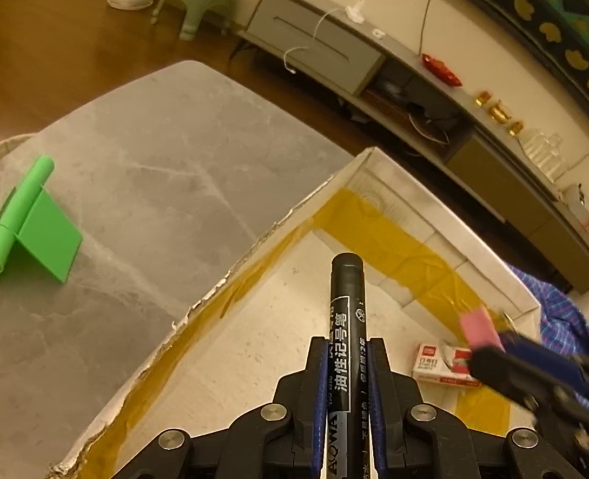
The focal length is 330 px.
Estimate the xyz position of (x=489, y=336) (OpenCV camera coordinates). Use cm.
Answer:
(8.9, 4.5, 13.1)

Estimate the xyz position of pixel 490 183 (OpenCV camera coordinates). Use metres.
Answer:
(0.859, -0.264, 1.290)

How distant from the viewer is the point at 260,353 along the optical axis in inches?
9.96

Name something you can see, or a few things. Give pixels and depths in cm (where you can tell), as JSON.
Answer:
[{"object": "black marker pen", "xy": [345, 314], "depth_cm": 11.8}, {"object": "open white box", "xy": [262, 249], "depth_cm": 17.0}, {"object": "green phone stand", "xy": [26, 233]}, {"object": "clip", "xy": [478, 327], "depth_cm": 13.6}]

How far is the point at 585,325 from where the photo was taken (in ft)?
1.41

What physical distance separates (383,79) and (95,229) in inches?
59.00

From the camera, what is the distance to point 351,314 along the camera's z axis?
0.12m

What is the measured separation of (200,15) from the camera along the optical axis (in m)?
1.38

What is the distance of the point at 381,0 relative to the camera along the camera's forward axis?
1287mm

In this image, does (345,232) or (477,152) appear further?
(477,152)

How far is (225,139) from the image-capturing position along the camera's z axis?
0.39 meters

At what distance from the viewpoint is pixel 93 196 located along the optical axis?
27.1cm

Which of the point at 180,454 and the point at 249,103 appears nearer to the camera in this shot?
the point at 180,454

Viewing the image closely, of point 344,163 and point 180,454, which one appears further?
point 344,163

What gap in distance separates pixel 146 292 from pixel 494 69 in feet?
5.66

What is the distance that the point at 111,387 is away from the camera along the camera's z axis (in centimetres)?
19.2

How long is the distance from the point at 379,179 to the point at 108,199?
0.814ft

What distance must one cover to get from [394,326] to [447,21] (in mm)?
1573
